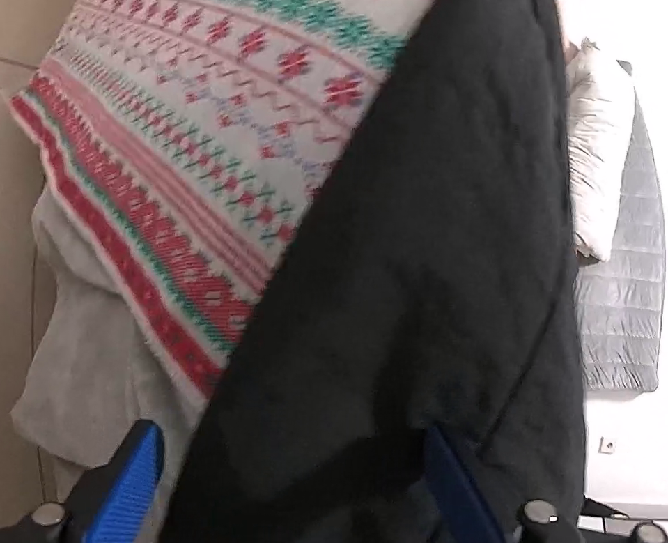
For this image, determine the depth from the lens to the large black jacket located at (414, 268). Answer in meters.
I'd say 0.11 m.
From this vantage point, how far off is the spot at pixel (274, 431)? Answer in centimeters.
Close to 10 cm.
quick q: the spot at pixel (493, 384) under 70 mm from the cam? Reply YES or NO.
NO.
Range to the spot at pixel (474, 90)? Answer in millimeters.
I'd estimate 122 mm.
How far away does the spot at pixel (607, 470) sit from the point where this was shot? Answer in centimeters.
That's 172 cm.
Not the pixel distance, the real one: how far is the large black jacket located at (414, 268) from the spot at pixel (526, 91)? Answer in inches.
Around 3 in.
